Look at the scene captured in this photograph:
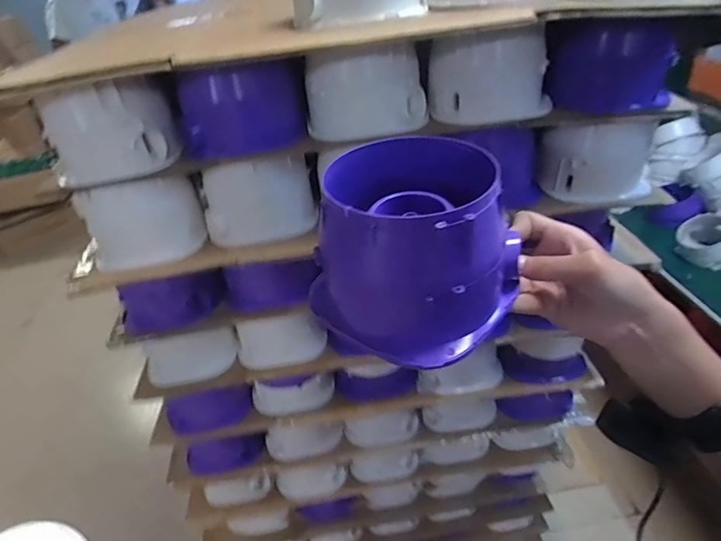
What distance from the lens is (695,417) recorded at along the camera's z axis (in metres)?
0.358

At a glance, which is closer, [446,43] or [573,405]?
[446,43]

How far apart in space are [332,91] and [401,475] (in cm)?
71.4

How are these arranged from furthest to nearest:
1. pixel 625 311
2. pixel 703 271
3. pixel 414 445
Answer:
pixel 703 271 → pixel 414 445 → pixel 625 311

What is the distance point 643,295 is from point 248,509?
85.3 cm

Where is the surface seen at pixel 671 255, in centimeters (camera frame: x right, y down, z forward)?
(80.6, -3.9, 121.0)

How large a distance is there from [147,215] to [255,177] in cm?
13.4

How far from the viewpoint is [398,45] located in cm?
47.1

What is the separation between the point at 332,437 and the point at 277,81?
589 mm

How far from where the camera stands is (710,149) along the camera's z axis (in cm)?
141.1

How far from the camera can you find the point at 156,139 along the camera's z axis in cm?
50.5

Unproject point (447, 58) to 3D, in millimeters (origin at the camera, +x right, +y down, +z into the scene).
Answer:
(95, -231, 508)

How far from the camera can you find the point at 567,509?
1533mm

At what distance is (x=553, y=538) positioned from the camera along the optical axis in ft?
5.128

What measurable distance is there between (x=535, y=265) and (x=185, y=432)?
63.8 cm

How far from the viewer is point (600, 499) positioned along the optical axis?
149.6cm

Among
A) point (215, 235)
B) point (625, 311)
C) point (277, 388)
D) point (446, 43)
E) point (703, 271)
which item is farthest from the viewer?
point (703, 271)

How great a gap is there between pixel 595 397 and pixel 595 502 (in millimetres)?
907

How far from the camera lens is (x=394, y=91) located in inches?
19.71

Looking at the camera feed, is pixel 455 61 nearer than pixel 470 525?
Yes

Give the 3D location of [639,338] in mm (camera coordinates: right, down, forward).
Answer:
(200, 49, 334)

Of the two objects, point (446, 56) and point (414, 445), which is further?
point (414, 445)

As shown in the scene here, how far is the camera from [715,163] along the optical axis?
51.77 inches
